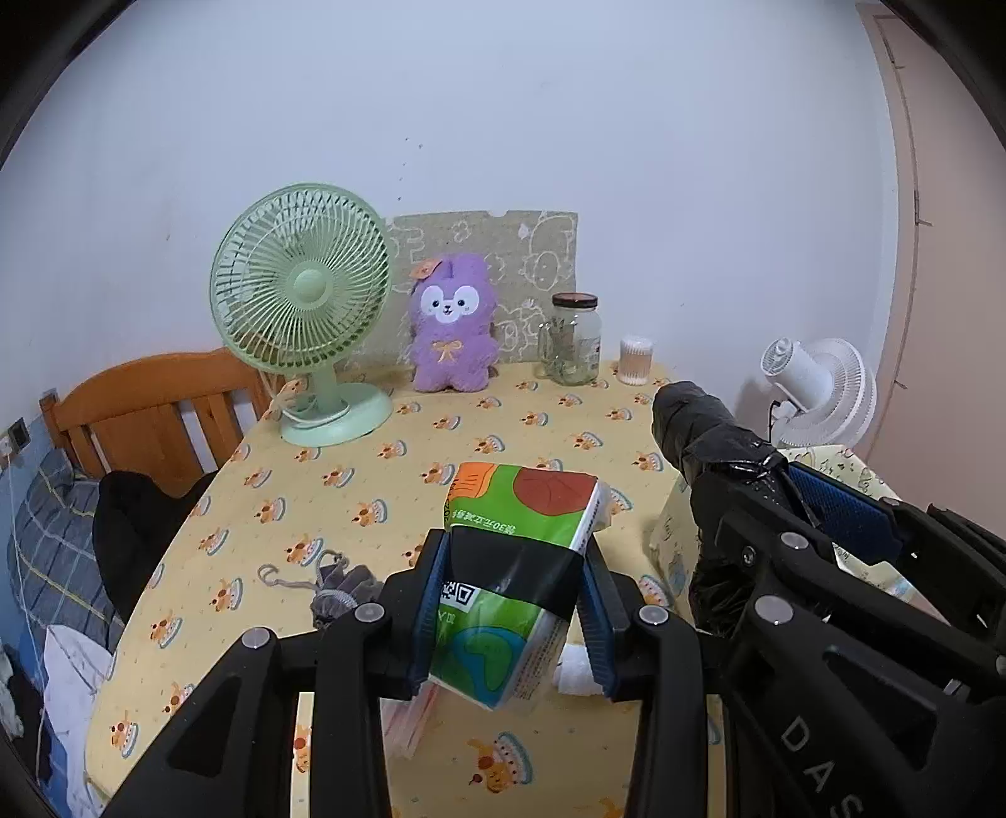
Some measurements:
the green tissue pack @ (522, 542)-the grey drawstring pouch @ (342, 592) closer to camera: green tissue pack
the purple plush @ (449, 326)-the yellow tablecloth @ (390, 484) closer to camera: yellow tablecloth
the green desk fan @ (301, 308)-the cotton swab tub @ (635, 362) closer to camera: green desk fan
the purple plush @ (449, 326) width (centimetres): 12.6
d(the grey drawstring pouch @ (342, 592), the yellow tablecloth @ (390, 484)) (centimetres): 17.8
